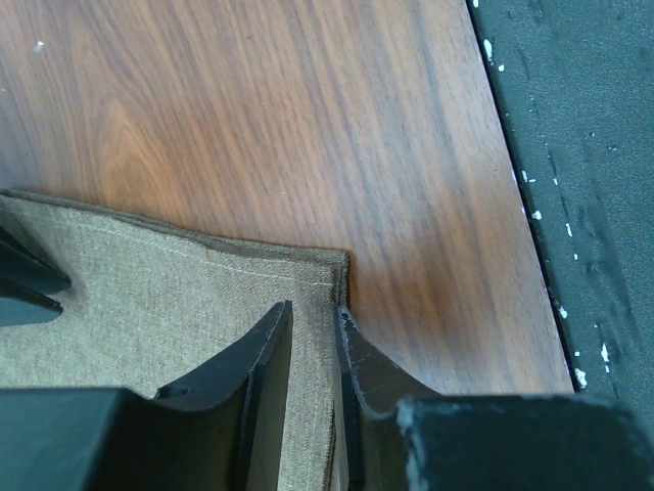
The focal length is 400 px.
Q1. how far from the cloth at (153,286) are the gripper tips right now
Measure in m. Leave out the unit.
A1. 0.100

